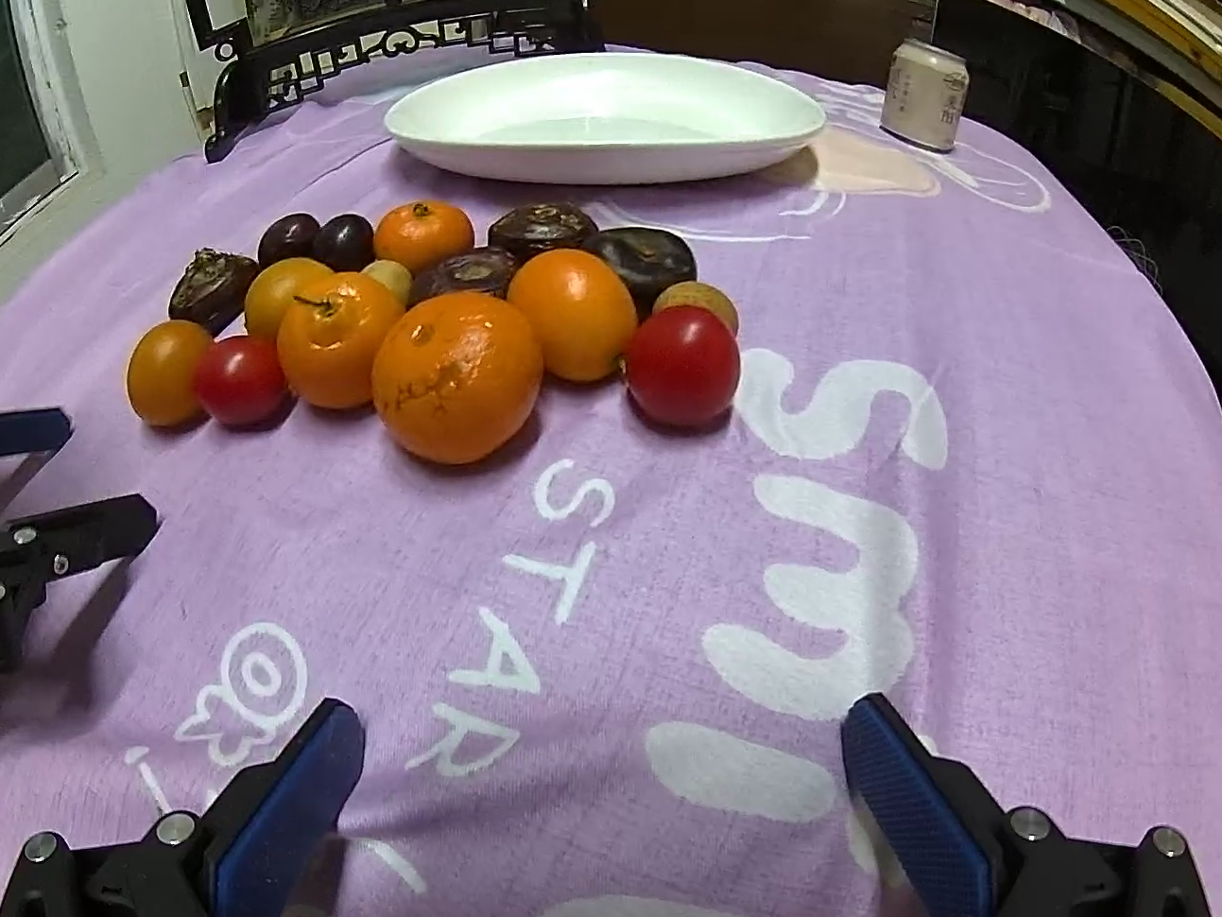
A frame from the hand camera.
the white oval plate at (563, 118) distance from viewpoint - 31 cm
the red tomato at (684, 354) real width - 3 cm
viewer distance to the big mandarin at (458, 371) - 13 cm
